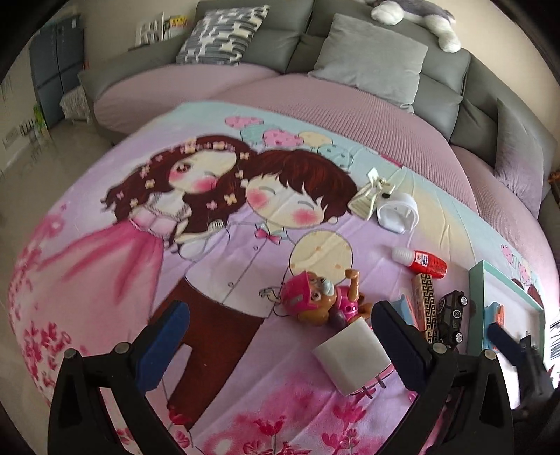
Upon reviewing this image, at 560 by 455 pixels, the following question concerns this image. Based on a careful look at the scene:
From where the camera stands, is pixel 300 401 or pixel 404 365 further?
pixel 300 401

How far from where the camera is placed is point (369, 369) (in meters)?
0.11

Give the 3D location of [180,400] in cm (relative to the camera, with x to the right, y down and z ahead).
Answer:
(-7.6, 12.2, 11.8)

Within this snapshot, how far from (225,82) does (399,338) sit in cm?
76.9

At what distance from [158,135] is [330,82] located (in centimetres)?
60.8

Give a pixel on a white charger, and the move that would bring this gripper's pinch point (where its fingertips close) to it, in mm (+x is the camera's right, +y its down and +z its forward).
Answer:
(351, 360), offset (47, 42, -12)

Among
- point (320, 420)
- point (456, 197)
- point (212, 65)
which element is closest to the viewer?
point (320, 420)

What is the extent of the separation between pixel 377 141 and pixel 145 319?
1.572 feet

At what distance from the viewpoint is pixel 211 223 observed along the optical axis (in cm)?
21.1

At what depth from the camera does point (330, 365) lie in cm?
12.0

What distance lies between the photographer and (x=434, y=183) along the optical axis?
33.5 cm

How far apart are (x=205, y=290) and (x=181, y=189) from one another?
127 mm

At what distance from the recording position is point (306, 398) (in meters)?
0.13

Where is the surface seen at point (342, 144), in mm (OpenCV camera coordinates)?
(108, -167, 331)

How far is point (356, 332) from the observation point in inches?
5.05

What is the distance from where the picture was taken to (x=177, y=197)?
22.1 centimetres

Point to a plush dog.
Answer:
[416, 18]

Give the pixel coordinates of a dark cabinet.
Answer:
[55, 67]

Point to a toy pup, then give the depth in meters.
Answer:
(322, 297), 0.153 meters

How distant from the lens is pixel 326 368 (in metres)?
0.12

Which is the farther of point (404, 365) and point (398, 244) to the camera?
point (398, 244)
